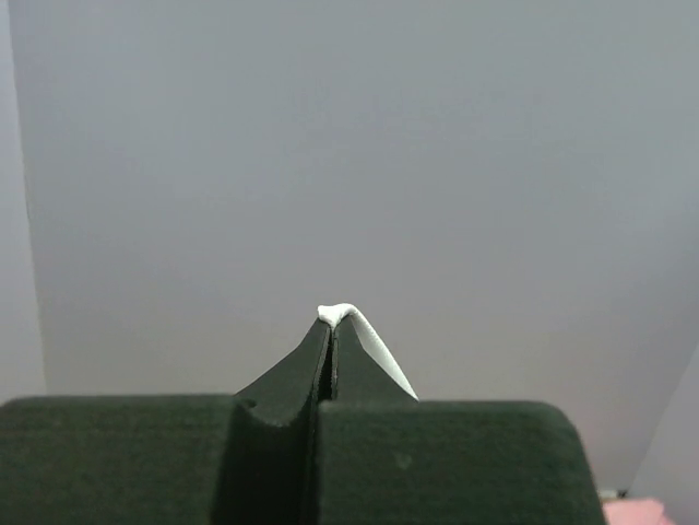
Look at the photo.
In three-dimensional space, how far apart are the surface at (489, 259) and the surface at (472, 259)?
31 mm
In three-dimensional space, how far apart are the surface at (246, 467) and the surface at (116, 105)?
625 mm
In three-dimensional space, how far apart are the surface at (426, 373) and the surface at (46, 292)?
623 mm
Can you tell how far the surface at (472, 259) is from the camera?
712 mm
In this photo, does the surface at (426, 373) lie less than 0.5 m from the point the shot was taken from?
no
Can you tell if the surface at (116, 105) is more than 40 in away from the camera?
no
